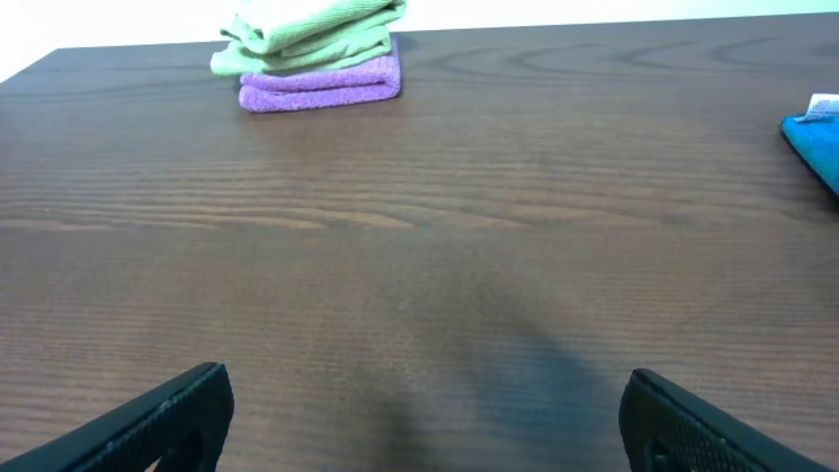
<question>From where this photo was taken, how far away is the lime-green cloth located at (365,45)? (Unit: centimeters) Roughly is fine. Answer in a sentence.</question>
<answer>It's roughly 41 centimetres from the lens.</answer>
<question>Forward distance along the tool axis, fingertips to the small white tag? (Unit: centimeters) Roughly is fine. Tell me briefly.</question>
<answer>About 26 centimetres, forward only.</answer>
<question>Calculate the tool-frame translation, excluding approach, that aligns the gripper with the small white tag. (Unit: centimeters) Roughly is fine. Answer in a sentence.</question>
<answer>Move 30 centimetres to the right and 2 centimetres up to align with the small white tag.</answer>
<question>How much lateral travel brings the tool tip in line with the purple cloth located at (365,83)? (Unit: centimeters) Roughly is fine. Answer in a sentence.</question>
<answer>I'd say 6 centimetres to the left.</answer>
<question>Is the lime-green cloth located at (365,45) further left than the gripper is? (yes/no)</question>
<answer>yes</answer>
<question>How far does the hand need to go straight ahead to be even with the purple cloth located at (365,83)? (Unit: centimeters) Roughly is fine. Tell me briefly.</question>
<answer>36 centimetres more.</answer>
<question>What vertical correction in the tool frame aligns the tool tip with the lime-green cloth located at (365,45)? (Unit: centimeters) Roughly is fine. Answer in a sentence.</question>
<answer>It's 6 centimetres up.</answer>
